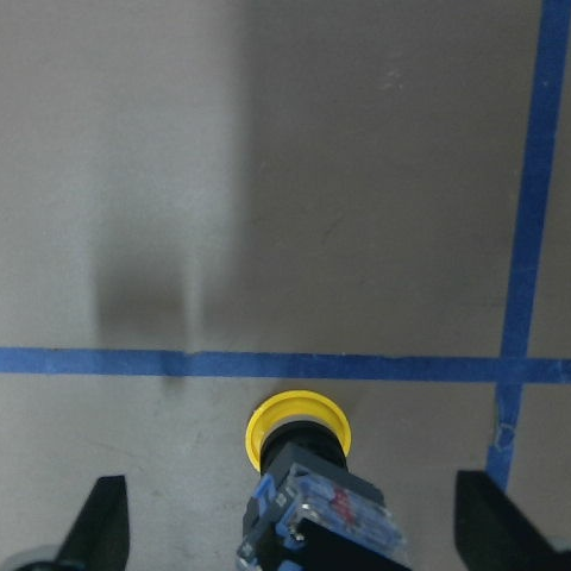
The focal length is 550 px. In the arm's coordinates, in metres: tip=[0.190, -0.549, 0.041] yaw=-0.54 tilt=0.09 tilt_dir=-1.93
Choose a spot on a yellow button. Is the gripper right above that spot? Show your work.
Yellow button: pixel (308, 477)
Spot straight below the gripper: (287, 485)
Offset right in the image ≈ 0.006 m
Offset up in the image ≈ 0.007 m
Image right, in the arm's axes = (cos(yaw), sin(yaw)) = (cos(-0.54), sin(-0.54)) = (0.858, -0.514)
Image up, in the arm's axes = (-sin(yaw), cos(yaw)) = (0.514, 0.858)
Move = offset right × image right + offset up × image up = 0.006 × (0.858, -0.514) + 0.007 × (0.514, 0.858) = (0.009, 0.003) m
New position = tip + move = (0.190, -0.549) + (0.009, 0.003) = (0.199, -0.546) m
Distance to move = √(0.009² + 0.003²) = 0.009 m
Lined up (within 0.02 m)? 0.009 < 0.02, so yes
